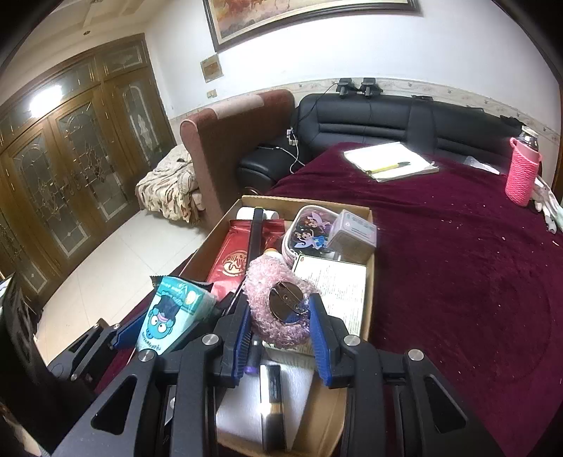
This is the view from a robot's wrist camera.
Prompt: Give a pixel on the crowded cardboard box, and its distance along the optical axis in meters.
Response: (369, 281), 0.20 metres

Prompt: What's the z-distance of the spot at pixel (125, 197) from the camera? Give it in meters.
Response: 2.37 metres

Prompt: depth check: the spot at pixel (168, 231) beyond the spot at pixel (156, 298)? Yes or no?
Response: yes

